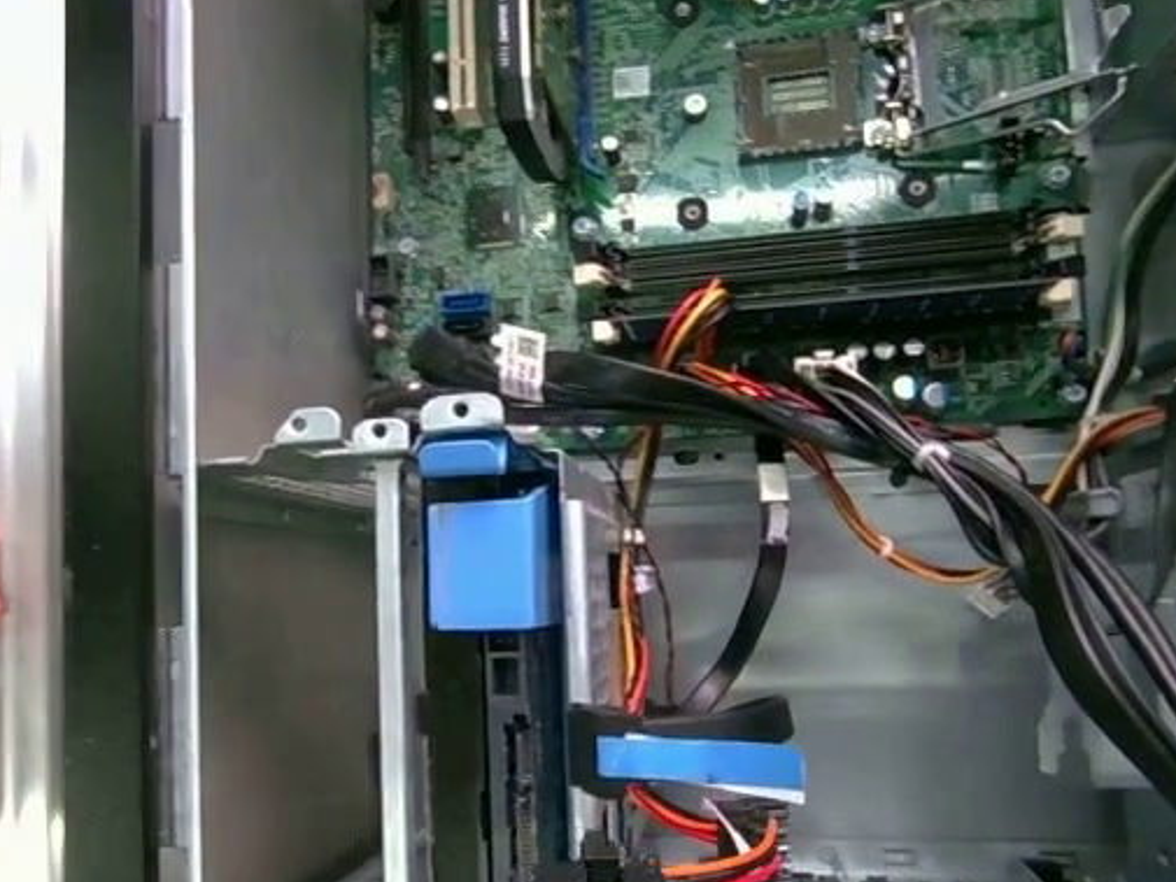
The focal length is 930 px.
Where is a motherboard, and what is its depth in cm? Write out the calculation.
Pixel: (837, 145)
Opposite edges: (373, 197), (1086, 197)
Span in pixels = 1086 − 373 = 713 px
Actual span ≈ 24.5 cm
Distance = focal length × actual span / span in pixels = 930 × 24.5 / 713 = 32.0 cm
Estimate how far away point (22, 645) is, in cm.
39.2
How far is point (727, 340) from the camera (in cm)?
31.0
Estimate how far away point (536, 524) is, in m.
0.189
